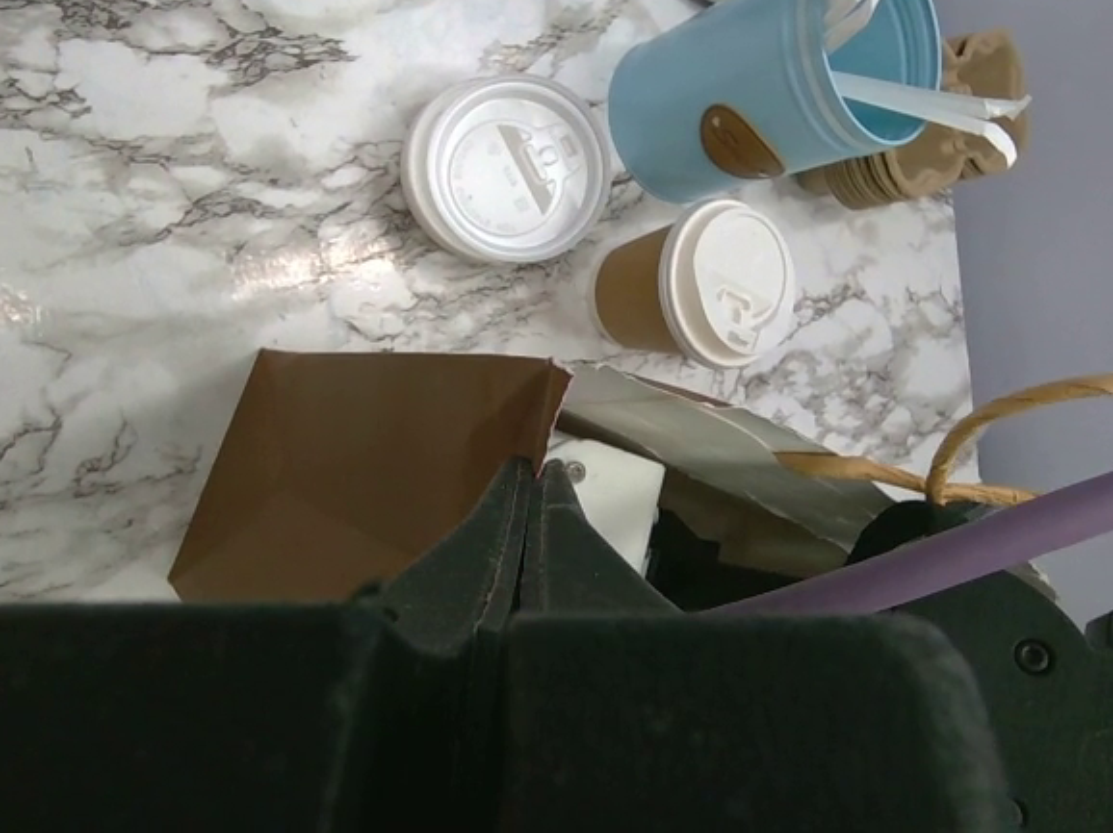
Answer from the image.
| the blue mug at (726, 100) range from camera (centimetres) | 39.4 |
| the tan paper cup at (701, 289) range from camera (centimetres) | 37.2 |
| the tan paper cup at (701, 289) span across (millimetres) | 109 |
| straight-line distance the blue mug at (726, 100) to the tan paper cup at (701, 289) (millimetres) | 106 |
